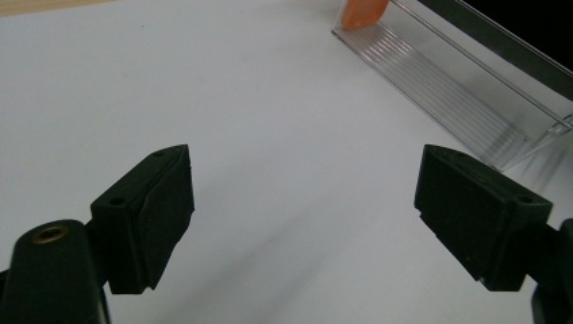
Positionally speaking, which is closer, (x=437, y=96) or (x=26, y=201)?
(x=26, y=201)

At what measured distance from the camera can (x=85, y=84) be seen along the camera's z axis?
0.781 feet

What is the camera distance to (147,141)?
22.2 cm

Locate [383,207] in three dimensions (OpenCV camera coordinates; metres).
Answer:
(0.078, 0.036, 0.238)

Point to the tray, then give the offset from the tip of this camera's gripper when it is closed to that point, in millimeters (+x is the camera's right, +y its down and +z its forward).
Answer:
(458,95), offset (199, -83, 241)

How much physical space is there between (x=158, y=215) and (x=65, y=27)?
0.293 metres

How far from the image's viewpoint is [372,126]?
29.0 cm

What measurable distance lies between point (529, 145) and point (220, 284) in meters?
0.360

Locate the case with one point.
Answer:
[364, 12]

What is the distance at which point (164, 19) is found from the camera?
30.9 centimetres

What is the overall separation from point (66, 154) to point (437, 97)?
363mm

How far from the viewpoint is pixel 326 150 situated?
25.8 cm

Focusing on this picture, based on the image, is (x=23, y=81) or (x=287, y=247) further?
(x=23, y=81)

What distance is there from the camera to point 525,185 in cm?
29.2

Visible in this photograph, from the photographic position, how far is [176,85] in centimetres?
26.0

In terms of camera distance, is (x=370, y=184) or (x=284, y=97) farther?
(x=284, y=97)

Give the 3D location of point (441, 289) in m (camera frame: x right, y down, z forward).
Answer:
(0.111, 0.092, 0.210)

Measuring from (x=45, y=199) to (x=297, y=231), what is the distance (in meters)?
0.163

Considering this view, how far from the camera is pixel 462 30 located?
460 mm
